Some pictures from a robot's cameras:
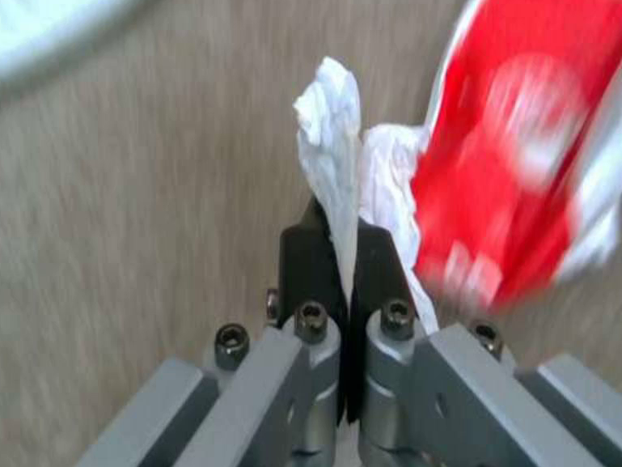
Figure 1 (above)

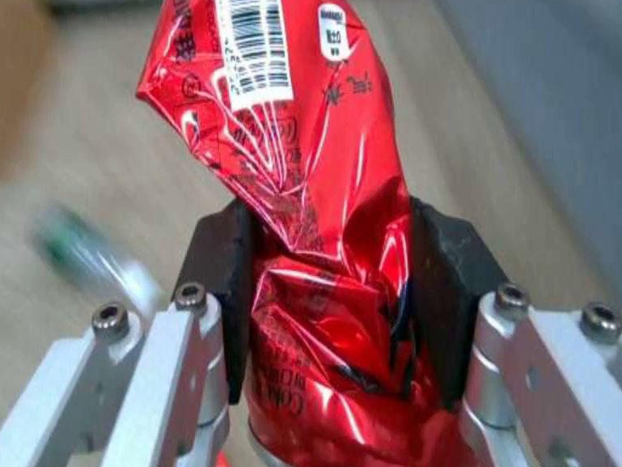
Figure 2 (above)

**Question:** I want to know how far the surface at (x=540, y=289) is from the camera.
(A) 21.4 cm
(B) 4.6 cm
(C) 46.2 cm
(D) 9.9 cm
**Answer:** (C)

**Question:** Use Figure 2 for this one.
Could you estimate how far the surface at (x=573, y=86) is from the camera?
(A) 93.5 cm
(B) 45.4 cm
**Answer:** (B)

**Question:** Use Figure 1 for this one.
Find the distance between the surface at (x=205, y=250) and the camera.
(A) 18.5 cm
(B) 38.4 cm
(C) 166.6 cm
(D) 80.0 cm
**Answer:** (A)

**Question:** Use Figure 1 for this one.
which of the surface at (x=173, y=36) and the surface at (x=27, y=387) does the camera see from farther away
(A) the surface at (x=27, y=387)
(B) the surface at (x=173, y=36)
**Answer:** (B)

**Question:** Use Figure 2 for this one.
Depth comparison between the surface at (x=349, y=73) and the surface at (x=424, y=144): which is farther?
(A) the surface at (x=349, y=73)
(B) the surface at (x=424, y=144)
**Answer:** (B)

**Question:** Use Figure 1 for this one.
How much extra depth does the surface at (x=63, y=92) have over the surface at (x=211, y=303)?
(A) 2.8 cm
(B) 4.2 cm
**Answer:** (B)

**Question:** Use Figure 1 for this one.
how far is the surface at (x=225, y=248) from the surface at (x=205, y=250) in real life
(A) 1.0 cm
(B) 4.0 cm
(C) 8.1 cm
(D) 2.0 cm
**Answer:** (A)

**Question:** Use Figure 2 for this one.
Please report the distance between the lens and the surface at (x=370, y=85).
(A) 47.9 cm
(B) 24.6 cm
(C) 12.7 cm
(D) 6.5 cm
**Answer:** (C)

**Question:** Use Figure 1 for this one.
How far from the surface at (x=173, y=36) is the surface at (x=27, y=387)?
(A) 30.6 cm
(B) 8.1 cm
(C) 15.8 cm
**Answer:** (C)

